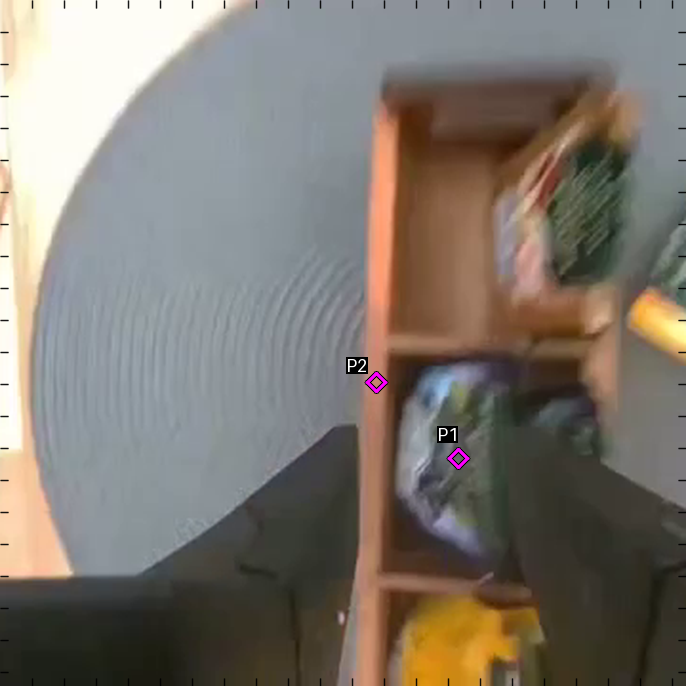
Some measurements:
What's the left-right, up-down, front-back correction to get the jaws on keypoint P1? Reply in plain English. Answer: For the tool tip to get to keypoint P1, move it 1 cm to the right, 4 cm down and 7 cm forward.
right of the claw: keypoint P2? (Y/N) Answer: N.
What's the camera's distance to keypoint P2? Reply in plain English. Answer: From where the picture was taken, keypoint P2 is about 20 cm away.
